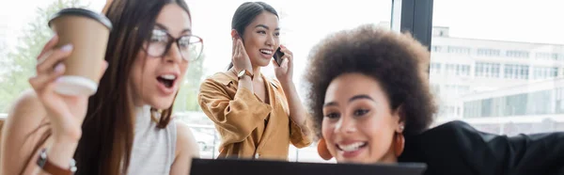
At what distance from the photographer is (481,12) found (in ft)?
6.89

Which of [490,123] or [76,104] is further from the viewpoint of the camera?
[490,123]

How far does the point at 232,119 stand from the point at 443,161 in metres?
0.68

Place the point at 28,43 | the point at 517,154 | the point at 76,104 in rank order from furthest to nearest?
the point at 28,43 → the point at 517,154 → the point at 76,104

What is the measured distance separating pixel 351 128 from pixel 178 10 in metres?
0.34

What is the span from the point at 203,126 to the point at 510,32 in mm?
1326

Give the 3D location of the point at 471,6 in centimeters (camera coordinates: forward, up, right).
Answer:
(210, 32, 75)

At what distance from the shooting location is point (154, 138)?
914 millimetres

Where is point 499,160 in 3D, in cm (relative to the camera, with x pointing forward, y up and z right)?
(94, -13, 38)

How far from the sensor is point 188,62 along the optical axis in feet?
2.80

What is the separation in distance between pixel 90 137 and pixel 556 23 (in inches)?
74.3

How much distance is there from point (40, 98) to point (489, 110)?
183 centimetres

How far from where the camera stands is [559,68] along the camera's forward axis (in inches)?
82.9

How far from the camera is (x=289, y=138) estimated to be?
168 centimetres

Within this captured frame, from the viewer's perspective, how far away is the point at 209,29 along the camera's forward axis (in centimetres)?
222

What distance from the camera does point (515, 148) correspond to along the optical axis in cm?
97

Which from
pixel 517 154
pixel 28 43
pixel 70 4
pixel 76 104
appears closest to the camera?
pixel 76 104

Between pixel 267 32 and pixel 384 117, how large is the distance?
833mm

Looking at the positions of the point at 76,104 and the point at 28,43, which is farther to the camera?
the point at 28,43

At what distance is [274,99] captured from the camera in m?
1.68

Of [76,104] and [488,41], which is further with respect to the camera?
[488,41]

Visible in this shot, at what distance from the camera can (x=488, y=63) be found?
7.18ft

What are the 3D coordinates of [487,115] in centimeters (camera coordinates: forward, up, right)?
(209, -11, 81)
